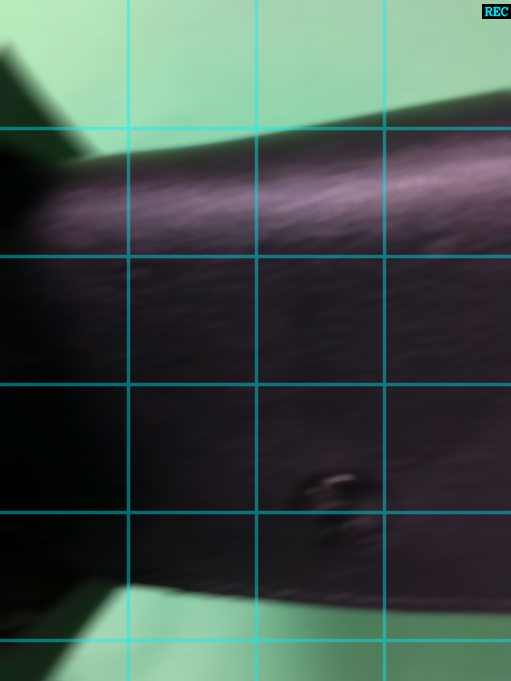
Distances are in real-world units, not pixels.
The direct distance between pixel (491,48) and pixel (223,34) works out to 0.14 m.
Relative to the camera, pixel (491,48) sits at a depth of 0.33 m.
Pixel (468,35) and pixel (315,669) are 0.32 m apart.
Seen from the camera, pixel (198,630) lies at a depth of 0.32 m.
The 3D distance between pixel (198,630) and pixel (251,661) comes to 0.03 m.
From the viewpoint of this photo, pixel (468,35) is 0.33 m away.
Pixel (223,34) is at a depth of 0.35 m.
